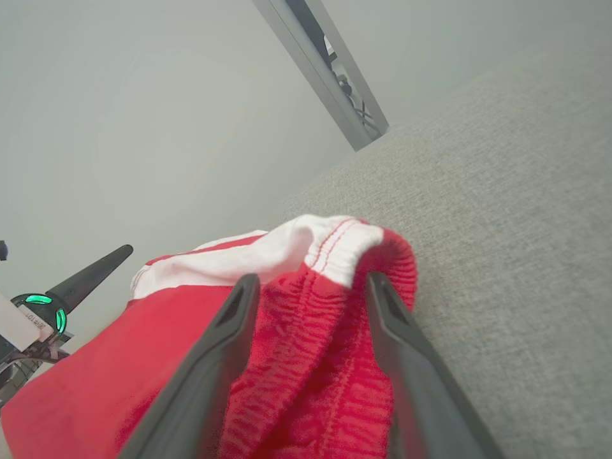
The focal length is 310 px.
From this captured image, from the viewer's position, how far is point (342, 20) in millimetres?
458

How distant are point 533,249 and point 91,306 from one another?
0.957m

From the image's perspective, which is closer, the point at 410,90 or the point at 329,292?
the point at 329,292

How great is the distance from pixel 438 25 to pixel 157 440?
55.5 cm

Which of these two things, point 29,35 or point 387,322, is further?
point 29,35

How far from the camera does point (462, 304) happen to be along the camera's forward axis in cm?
10.0

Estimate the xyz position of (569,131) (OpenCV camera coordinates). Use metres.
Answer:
(0.106, -0.039, 0.125)

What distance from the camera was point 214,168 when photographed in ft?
1.933

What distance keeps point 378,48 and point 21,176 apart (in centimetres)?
68.8

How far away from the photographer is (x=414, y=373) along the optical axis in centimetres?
6.6

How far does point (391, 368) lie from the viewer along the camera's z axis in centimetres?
7.4

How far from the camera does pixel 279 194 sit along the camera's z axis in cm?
61.5

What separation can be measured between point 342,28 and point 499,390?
507 mm

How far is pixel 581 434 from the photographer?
6.1cm

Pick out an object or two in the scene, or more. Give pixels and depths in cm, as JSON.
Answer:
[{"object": "bunched waistband", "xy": [296, 369], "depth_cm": 9.7}]

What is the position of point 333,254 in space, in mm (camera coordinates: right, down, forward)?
(9, 8, 103)

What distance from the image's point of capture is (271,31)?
0.466 metres

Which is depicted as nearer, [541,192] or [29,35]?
[541,192]
